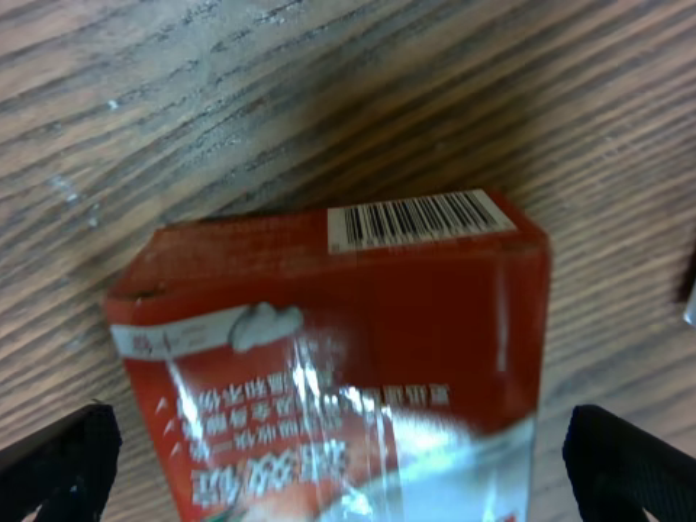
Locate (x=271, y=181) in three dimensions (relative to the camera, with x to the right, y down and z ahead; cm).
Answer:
(-1.6, -1.6, 9.7)

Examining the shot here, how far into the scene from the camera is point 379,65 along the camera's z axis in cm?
8.9

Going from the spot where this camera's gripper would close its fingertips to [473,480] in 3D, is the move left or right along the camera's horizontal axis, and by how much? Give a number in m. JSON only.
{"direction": "right", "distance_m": 0.026}

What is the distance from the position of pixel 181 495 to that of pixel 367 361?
0.142 feet

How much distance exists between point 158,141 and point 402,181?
1.96 inches

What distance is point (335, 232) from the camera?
0.084 m

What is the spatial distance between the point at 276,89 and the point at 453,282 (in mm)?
50

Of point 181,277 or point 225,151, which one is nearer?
point 181,277

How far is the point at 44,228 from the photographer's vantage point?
98 mm

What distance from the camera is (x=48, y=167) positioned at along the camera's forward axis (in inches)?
3.68

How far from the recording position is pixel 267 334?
2.92 inches

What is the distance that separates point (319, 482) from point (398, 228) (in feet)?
0.159

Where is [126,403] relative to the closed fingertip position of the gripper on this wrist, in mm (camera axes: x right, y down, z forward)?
(-53, 2, 22)

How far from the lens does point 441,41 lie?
88 millimetres

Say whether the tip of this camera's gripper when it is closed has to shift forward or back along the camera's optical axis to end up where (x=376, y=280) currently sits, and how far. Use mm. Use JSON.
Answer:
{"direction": "back", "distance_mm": 23}

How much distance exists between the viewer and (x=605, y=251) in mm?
105

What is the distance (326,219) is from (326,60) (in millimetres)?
30

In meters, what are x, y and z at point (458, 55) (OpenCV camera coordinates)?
(0.021, -0.039, 0.089)

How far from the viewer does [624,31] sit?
8.9 cm

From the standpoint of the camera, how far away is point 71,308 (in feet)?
0.347

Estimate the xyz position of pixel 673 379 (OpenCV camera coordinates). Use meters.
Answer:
(0.082, 0.030, 0.120)

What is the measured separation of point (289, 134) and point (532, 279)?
5.3 centimetres

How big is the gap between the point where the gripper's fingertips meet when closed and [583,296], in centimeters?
6.5
